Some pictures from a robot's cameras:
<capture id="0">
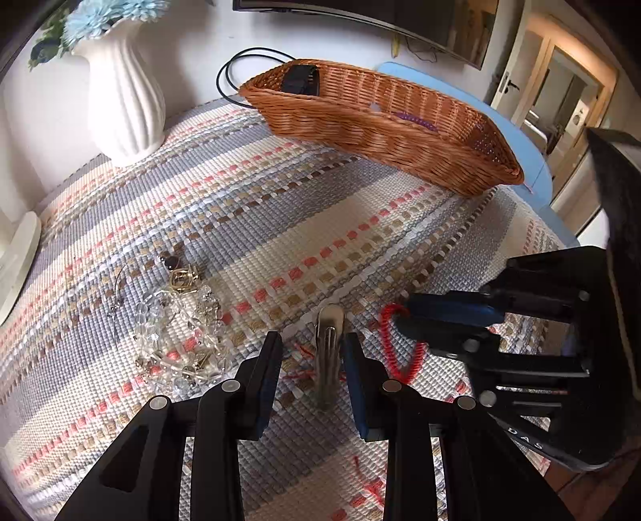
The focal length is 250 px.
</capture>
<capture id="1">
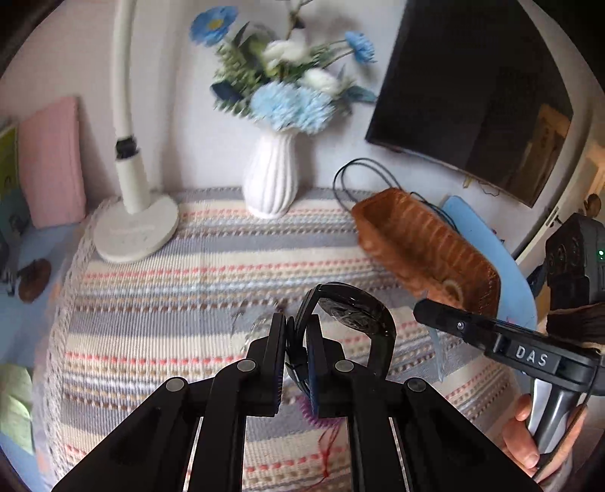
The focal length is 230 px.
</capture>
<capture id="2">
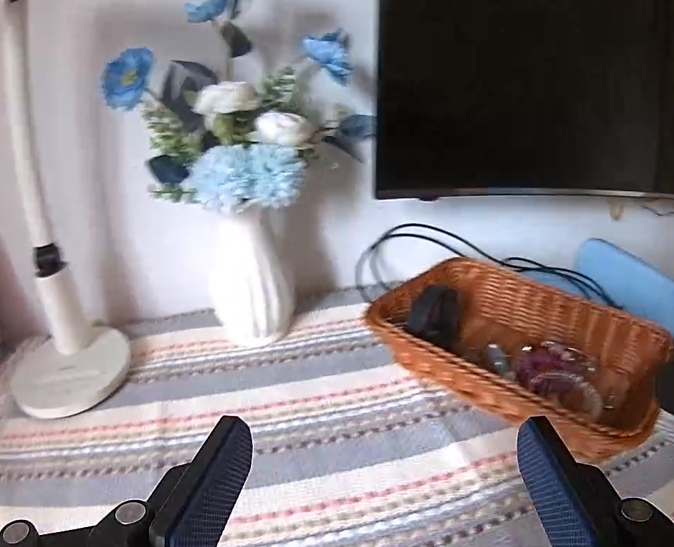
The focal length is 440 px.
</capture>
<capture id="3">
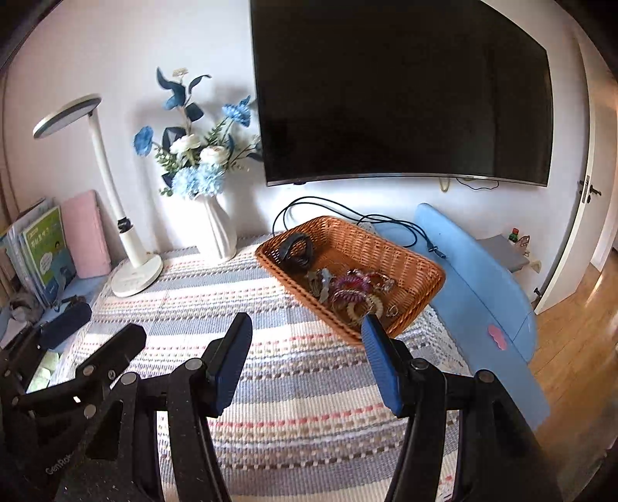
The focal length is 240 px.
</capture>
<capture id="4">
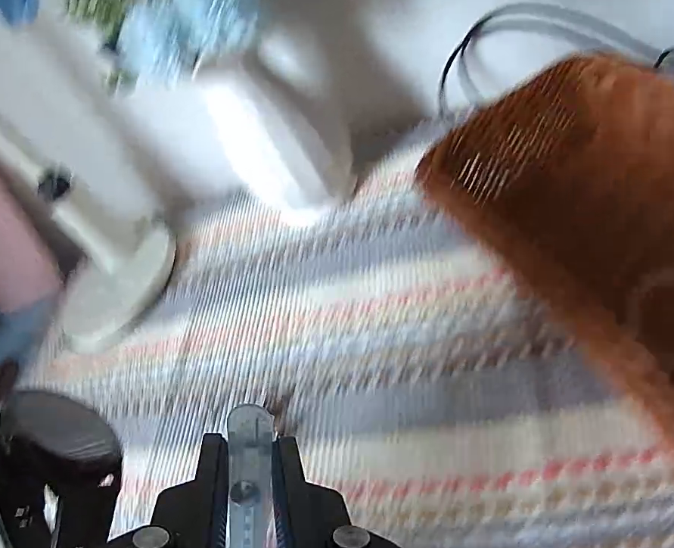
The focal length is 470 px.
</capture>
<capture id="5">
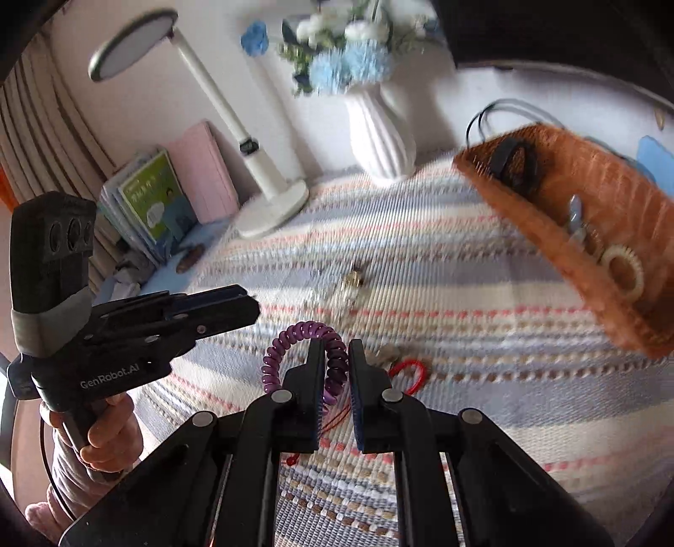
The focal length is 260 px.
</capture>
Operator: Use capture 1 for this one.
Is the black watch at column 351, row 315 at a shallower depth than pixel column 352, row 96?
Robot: yes
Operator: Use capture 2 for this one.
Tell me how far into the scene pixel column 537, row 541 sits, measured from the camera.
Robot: around 9.9 in
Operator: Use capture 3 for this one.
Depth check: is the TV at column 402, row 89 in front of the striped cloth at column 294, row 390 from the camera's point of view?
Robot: no
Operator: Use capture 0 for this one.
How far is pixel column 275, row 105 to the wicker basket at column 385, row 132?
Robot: around 4.0 in
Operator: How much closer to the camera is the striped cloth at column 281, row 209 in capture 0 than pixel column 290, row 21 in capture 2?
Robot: 10.7 in
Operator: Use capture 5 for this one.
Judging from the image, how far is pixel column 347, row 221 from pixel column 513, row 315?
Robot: around 9.8 in
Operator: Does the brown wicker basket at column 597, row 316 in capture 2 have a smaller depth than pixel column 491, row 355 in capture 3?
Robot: no
